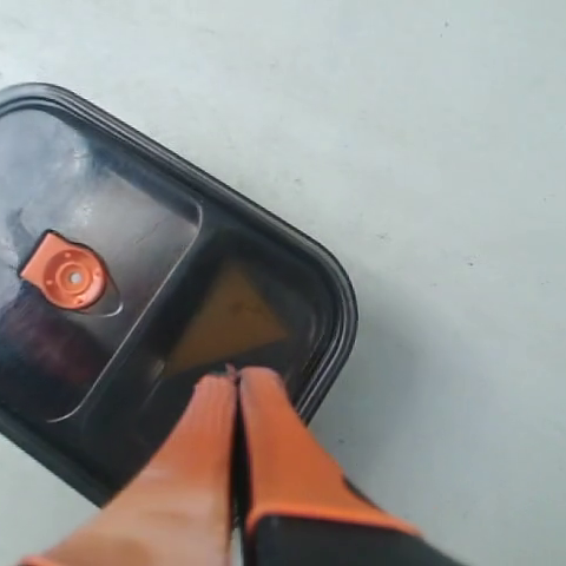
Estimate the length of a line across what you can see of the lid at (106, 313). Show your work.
Actual span ≈ 15.4 cm
Edges: (20, 446), (201, 170)
Span in the image = √((201 - 20)² + (446 - 170)²) = 330 px
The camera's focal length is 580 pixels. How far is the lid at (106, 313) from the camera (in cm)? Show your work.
Depth = focal length · actual span / span in the image = 580 · 15.4 / 330 = 27.1 cm
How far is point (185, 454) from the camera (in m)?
0.083
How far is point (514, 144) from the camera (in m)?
0.328
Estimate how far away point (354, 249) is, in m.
0.331
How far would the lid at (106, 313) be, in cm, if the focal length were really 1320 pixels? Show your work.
Depth = focal length · actual span / span in the image = 1320 · 15.4 / 330 = 61.6 cm
